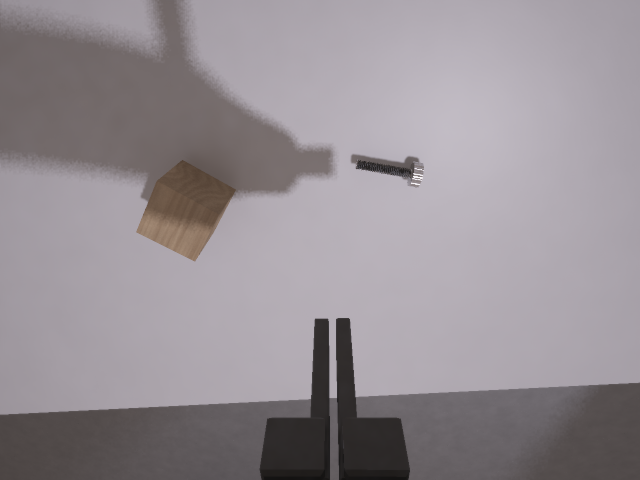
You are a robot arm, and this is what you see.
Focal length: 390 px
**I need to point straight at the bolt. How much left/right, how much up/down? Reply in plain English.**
The offset is 1.5 inches to the right and 1.0 inches up.

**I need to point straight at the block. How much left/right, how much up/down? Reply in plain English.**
The offset is 3.2 inches to the left and 0.4 inches up.

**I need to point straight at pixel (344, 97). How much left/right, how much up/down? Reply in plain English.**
The offset is 0.3 inches to the right and 2.5 inches up.

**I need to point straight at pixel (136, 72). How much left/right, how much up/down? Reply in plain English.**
The offset is 4.3 inches to the left and 3.0 inches up.

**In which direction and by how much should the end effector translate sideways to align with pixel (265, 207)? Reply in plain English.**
Maybe 1.7 inches to the left.

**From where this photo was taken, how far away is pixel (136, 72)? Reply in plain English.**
Approximately 8.4 inches.

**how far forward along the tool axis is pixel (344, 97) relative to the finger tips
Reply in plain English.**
Pixel (344, 97): 4.7 inches.

